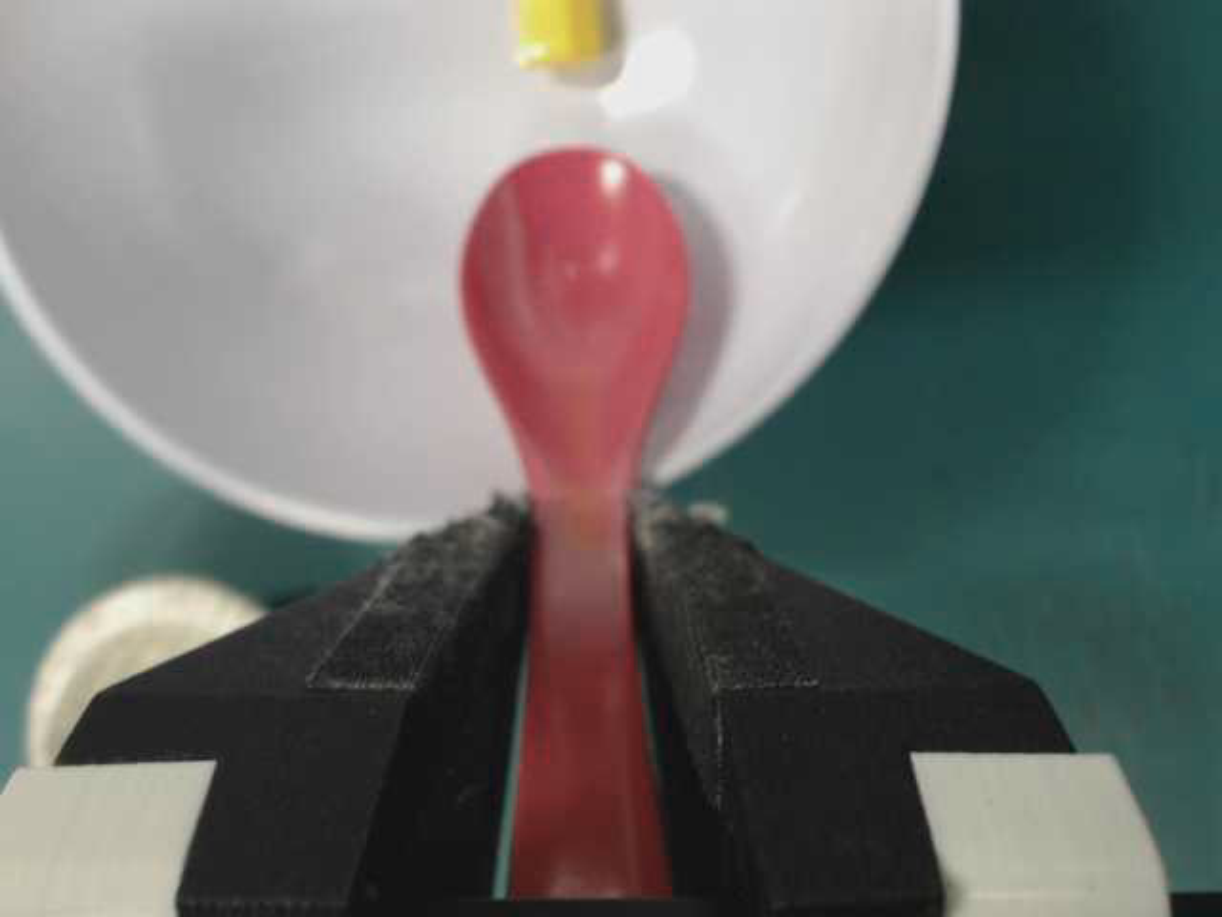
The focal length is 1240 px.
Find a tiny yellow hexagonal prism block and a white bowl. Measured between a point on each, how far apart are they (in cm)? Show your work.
Tiny yellow hexagonal prism block: pixel (560, 29), depth ≈ 23.8 cm
White bowl: pixel (247, 287), depth ≈ 23.5 cm
Offset across the image ≈ 7.7 cm
Depth offset = 23.8 − 23.5 = 0.3 cm
Straight-line distance = √(offset across the image² + depth offset²) = √(7.7² + 0.3²) = 7.7 cm
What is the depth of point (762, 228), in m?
0.23
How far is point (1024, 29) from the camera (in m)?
0.24
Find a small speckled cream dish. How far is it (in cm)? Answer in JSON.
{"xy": [132, 640], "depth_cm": 25.2}
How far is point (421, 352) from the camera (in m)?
0.24
